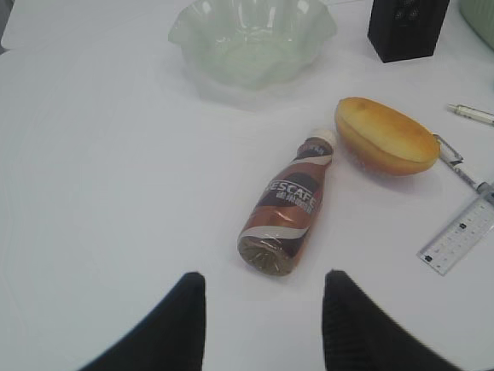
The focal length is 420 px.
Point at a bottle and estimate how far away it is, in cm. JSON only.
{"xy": [287, 210], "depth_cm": 36.7}
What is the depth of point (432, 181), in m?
0.448
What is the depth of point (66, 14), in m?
0.708
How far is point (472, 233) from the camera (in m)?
0.403
